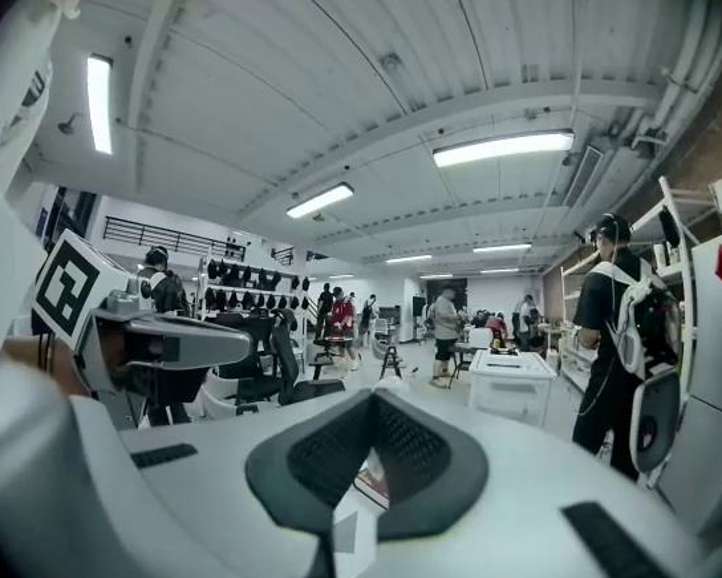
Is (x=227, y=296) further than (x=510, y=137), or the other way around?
(x=227, y=296)

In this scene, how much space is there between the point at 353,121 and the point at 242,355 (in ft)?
6.986

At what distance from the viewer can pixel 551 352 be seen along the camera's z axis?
2693 mm

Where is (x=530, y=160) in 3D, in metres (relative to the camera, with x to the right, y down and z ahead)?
(1.886, -1.487, 1.580)

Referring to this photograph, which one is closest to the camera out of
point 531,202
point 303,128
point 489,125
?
point 489,125

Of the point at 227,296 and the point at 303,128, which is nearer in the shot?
the point at 303,128

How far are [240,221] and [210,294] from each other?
1536mm

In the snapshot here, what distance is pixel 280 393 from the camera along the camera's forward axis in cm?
149.0

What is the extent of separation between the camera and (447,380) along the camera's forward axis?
2921mm

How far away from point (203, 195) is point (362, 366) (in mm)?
4258

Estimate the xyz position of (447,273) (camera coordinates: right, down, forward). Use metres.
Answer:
(2.196, -0.412, 4.764)

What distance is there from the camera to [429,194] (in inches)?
106.57

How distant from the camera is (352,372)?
3.487 meters

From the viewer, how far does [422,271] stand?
16.173 ft

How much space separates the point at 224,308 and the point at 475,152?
3743 mm

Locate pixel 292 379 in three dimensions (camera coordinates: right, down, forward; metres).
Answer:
(-0.543, 0.703, 1.451)

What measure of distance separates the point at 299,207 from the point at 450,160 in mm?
1982

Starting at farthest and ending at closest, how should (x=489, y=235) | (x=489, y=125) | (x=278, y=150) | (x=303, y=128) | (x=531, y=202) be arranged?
(x=489, y=235)
(x=531, y=202)
(x=278, y=150)
(x=303, y=128)
(x=489, y=125)

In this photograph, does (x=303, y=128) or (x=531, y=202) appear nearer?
(x=303, y=128)

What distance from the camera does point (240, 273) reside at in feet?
10.155

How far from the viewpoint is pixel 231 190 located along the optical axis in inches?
104.48

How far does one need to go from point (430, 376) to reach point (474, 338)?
3.632ft

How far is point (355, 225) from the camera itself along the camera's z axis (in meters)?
4.029
